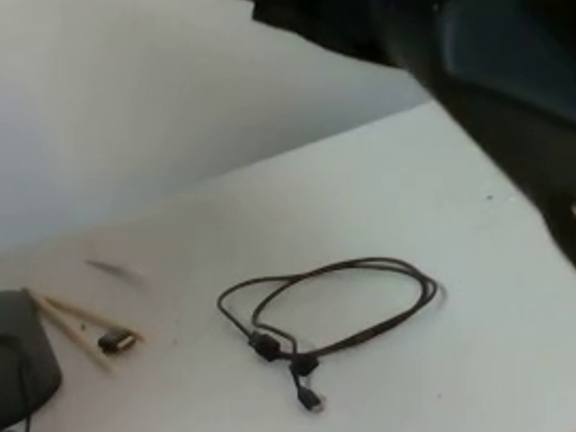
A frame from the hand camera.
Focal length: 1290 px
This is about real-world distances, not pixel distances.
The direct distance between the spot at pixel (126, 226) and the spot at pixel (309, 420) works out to 45 cm.
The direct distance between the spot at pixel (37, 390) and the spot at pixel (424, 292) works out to 28 cm.
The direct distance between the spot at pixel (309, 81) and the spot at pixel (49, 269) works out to 33 cm.
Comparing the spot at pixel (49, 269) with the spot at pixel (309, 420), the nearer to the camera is the spot at pixel (309, 420).
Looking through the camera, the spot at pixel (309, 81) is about 132 cm away.
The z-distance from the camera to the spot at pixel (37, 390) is 94 cm.
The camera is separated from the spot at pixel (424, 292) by 91 cm.
